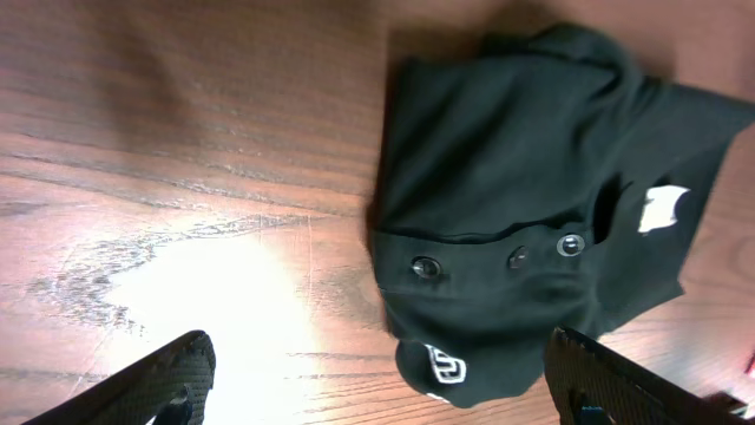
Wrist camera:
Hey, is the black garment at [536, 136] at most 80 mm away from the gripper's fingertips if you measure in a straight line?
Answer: No.
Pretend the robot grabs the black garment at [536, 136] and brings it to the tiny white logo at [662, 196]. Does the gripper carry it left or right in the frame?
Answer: right
